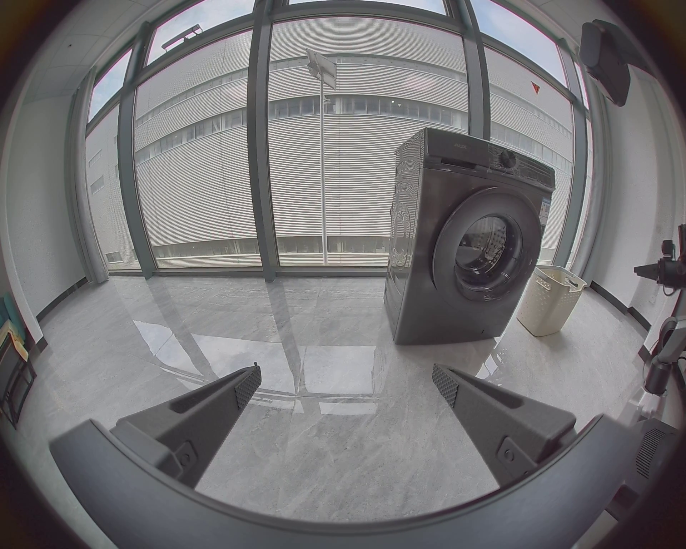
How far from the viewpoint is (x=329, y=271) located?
1.383m

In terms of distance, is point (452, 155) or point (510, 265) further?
point (510, 265)

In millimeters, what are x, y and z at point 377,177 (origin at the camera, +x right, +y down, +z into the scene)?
(230, -637, 1136)

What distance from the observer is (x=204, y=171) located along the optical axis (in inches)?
41.77

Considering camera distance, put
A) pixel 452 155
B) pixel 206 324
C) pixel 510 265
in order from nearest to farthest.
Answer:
1. pixel 452 155
2. pixel 510 265
3. pixel 206 324

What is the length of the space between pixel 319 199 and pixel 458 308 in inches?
41.64

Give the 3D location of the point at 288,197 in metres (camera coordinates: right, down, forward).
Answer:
(-0.378, -0.532, 1.207)

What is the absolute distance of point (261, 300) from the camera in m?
1.104

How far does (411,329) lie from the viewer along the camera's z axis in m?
0.722

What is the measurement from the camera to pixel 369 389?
0.601 m

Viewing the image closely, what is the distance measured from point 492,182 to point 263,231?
1228 mm

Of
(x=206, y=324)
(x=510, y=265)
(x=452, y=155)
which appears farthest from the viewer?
(x=206, y=324)

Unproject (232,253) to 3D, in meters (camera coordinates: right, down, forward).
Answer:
(-0.903, -0.162, 1.378)

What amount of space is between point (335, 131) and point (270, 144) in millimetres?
443

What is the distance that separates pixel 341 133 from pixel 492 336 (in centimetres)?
145.5

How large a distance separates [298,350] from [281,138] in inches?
50.38

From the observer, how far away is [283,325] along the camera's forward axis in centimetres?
90.8

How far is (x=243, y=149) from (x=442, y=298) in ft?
4.742

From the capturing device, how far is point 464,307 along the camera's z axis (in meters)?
0.663

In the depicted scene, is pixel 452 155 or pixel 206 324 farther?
pixel 206 324

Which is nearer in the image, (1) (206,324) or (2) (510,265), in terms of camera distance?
(2) (510,265)

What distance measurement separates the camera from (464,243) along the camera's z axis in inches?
23.74

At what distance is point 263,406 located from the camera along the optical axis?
0.524m
